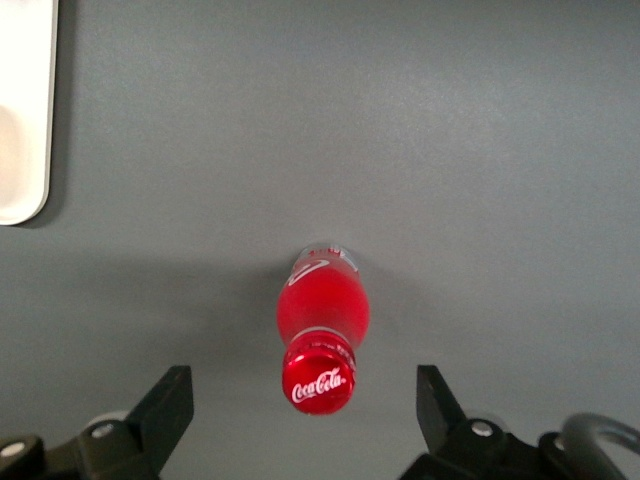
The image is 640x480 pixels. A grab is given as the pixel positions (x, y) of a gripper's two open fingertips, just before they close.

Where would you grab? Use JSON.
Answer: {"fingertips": [[260, 346], [376, 347]]}

